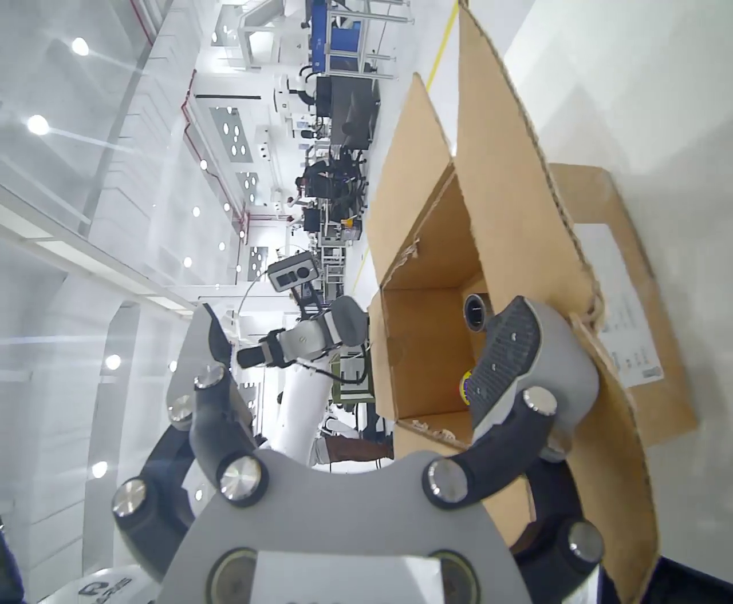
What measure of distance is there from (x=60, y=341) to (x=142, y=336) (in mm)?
1308

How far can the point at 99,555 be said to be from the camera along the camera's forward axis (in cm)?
345.8

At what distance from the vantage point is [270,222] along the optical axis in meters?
7.084

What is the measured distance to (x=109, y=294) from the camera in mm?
4391

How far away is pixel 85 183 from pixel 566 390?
18.739ft

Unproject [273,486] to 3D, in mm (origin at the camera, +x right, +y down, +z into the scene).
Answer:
(-18, 42, 57)

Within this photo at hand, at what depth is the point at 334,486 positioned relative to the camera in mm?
58

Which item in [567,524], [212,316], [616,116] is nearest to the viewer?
[567,524]

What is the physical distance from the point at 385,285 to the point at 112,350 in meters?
5.830

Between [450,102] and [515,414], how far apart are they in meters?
2.369

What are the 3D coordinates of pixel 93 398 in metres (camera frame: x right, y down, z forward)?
(-4.087, 1.647, 3.977)

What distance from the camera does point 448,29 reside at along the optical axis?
187.6 cm

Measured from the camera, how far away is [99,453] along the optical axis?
12.859 ft

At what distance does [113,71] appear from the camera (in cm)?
382.7

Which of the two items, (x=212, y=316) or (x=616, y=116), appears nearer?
(x=212, y=316)

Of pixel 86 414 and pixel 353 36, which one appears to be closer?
pixel 353 36

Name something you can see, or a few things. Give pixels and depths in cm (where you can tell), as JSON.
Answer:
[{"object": "white label", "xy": [620, 304]}, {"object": "box", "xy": [424, 343], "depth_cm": 48.6}]

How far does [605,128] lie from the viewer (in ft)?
0.801
